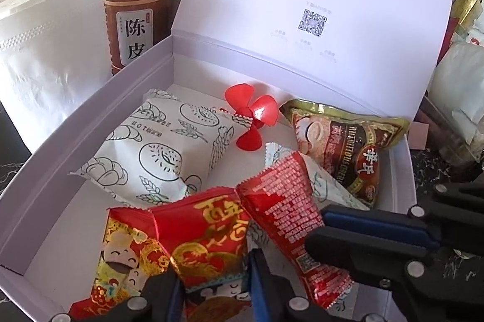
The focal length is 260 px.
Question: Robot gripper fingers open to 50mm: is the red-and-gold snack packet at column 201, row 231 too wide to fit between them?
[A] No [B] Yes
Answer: [A] No

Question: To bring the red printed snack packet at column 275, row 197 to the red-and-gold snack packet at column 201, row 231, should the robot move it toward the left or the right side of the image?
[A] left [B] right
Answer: [A] left

